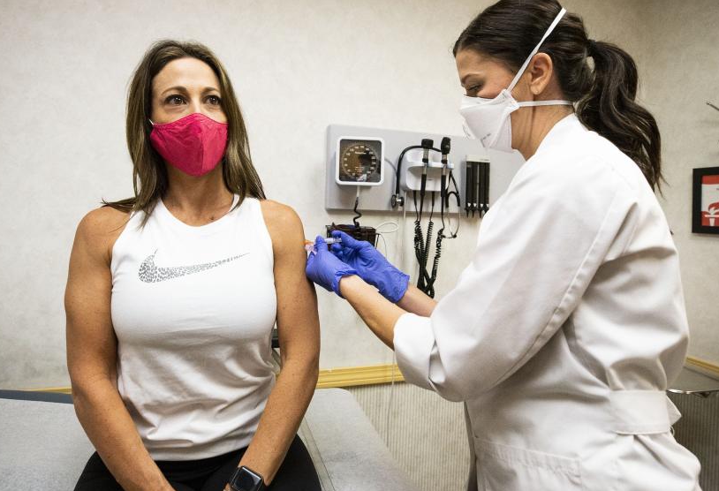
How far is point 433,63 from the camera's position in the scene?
84.2 inches

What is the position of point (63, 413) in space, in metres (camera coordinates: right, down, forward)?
(-0.95, 0.54, 1.57)

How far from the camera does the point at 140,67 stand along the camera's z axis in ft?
4.00

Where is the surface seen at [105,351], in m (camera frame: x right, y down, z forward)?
(-0.58, 0.24, 1.12)

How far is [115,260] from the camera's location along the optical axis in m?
1.11

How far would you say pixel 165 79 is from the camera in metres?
1.19

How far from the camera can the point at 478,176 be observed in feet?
7.07

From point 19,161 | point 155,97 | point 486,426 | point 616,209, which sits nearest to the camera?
point 616,209

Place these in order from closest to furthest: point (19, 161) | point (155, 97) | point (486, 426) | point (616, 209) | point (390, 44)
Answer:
point (616, 209)
point (486, 426)
point (155, 97)
point (19, 161)
point (390, 44)

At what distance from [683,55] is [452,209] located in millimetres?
1436

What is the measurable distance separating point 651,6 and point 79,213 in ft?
9.66

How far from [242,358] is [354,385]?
3.47ft

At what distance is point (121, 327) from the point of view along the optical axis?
1087mm

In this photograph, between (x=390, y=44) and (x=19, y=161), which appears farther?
(x=390, y=44)

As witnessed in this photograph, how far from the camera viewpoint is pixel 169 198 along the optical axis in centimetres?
127

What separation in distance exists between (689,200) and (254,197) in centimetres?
217

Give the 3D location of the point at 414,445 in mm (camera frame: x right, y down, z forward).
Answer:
(262, 939, 2216)

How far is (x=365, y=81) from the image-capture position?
204 cm

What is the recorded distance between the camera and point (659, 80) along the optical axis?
2.39 meters

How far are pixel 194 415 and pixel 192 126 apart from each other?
681 millimetres

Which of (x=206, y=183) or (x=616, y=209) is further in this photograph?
(x=206, y=183)

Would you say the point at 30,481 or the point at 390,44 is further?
the point at 390,44

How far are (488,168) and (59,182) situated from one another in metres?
1.76
